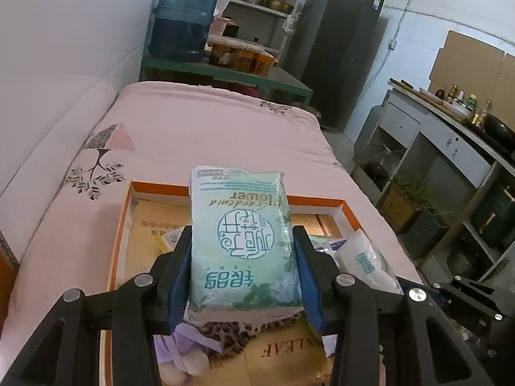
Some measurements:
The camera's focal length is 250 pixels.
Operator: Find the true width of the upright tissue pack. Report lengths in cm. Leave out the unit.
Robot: 4.4
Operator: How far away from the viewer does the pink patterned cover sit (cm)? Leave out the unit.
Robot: 46.8
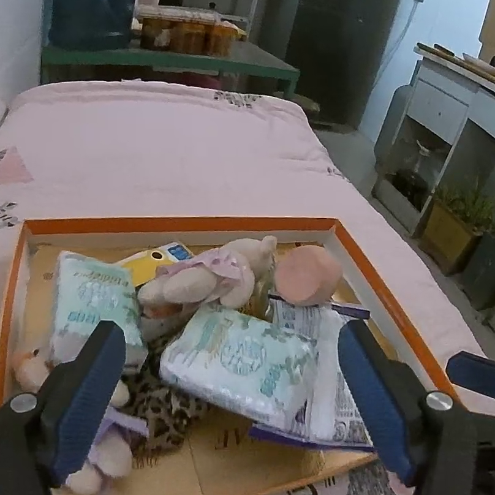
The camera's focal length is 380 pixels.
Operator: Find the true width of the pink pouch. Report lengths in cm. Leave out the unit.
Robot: 4.6
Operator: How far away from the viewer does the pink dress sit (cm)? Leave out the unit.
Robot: 21.1
